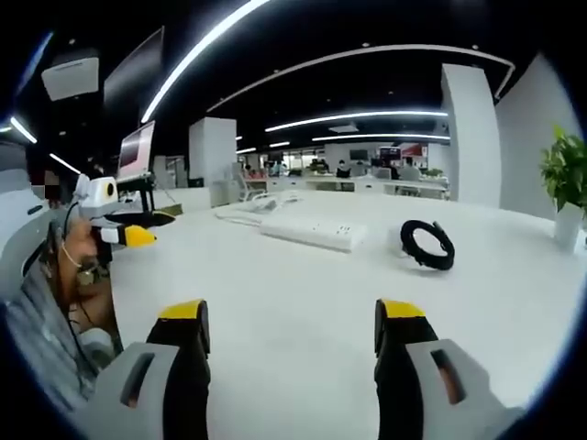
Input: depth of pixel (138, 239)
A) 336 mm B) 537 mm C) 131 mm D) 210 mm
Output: D) 210 mm
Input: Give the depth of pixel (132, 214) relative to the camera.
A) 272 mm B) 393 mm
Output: A) 272 mm
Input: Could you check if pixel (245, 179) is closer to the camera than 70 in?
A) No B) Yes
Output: A) No
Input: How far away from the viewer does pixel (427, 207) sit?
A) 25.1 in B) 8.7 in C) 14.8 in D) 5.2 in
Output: A) 25.1 in
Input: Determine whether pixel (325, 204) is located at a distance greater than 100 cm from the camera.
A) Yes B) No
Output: B) No
